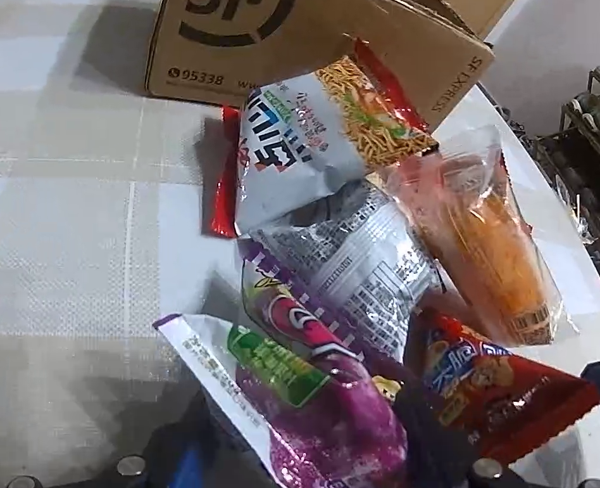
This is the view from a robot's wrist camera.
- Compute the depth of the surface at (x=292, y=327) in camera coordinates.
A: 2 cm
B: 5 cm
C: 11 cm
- C
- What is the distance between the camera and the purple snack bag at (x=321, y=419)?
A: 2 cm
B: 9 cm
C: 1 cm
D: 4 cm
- B
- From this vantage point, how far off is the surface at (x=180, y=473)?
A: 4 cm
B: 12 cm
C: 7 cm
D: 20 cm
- C
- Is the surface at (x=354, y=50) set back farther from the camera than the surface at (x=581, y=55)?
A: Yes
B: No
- B
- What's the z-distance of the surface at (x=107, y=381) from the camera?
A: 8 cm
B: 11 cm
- B
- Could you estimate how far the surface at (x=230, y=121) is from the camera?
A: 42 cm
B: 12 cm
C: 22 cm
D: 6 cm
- C
